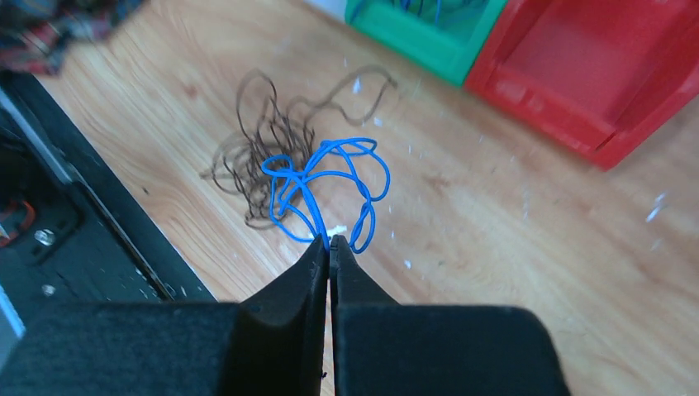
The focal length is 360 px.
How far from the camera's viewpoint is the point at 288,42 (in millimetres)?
353

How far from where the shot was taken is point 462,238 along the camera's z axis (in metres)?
0.281

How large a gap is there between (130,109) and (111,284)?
0.595 ft

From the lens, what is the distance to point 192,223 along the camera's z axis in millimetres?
330

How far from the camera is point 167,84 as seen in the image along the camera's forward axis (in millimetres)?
371

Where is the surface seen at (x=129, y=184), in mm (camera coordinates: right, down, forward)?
(-221, -13, 352)

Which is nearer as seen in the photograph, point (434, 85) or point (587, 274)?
point (587, 274)

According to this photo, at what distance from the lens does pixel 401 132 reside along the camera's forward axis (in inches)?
12.21

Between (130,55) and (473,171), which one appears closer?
(473,171)

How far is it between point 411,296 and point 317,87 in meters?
0.206

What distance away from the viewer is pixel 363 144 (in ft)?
1.032

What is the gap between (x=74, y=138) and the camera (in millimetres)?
391

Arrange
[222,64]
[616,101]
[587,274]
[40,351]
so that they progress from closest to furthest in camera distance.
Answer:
[40,351] → [587,274] → [616,101] → [222,64]

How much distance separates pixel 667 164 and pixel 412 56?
0.684 ft

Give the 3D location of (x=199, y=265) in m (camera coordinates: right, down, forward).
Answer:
(-0.135, 0.061, 0.319)

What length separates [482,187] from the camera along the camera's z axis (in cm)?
28.7

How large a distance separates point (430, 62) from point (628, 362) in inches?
10.16

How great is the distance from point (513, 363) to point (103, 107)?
1.522 ft

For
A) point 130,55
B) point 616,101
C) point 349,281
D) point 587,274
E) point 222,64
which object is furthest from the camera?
point 130,55

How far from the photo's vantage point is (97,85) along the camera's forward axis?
15.35 inches

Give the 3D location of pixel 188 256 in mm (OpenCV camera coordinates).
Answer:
(-147, 54, 323)

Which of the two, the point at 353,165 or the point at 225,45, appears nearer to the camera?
the point at 353,165

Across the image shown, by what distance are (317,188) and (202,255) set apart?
4.79 inches
